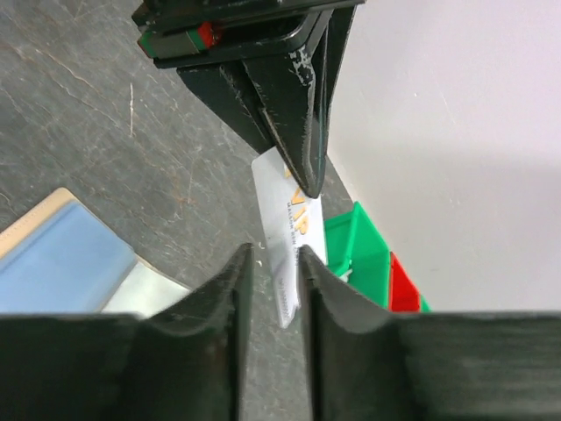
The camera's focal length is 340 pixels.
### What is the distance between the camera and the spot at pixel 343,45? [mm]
147 mm, roughly.

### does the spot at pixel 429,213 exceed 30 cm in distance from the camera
yep

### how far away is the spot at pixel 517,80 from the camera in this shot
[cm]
Around 56.7 cm.

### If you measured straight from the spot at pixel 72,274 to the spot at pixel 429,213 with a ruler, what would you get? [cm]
About 66.4 cm apart.

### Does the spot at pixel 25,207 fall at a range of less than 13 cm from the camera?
nope

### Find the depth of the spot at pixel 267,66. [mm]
About 108 mm from the camera.

